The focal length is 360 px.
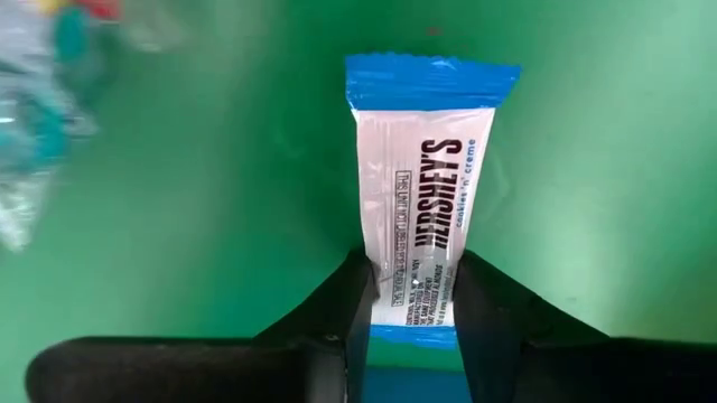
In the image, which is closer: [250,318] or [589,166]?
[589,166]

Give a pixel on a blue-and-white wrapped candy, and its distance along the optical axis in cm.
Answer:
[424, 168], 8.6 cm

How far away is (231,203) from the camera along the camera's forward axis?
0.308 feet

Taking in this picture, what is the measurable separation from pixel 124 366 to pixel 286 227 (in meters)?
0.07

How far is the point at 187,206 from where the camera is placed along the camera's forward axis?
0.09 m

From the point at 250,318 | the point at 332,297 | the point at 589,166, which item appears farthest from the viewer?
the point at 250,318

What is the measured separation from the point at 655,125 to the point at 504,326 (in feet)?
0.25

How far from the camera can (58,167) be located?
0.270 ft

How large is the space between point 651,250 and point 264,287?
0.13 metres

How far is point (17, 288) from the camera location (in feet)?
0.33

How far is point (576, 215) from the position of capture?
0.11 meters

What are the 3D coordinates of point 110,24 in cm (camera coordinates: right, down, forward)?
(-4.7, -3.4, 6.7)

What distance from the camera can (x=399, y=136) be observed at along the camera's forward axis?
0.269 ft

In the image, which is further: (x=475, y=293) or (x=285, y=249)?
(x=285, y=249)

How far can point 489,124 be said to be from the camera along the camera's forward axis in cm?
8.1

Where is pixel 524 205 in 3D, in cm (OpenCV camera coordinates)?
(4.8, 0.0, 10.7)

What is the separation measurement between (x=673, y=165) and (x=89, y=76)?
151mm

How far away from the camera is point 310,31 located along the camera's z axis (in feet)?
0.24
